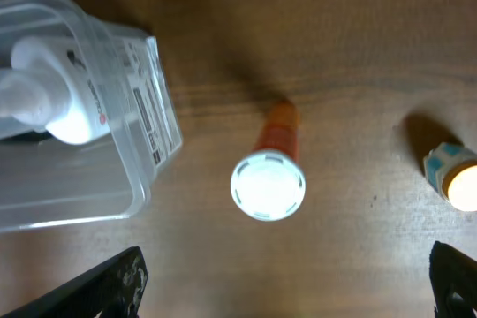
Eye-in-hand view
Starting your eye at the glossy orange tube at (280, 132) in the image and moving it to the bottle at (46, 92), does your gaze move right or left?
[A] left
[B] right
A
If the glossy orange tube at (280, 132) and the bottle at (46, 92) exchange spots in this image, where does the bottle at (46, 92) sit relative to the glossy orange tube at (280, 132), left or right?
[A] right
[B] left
A
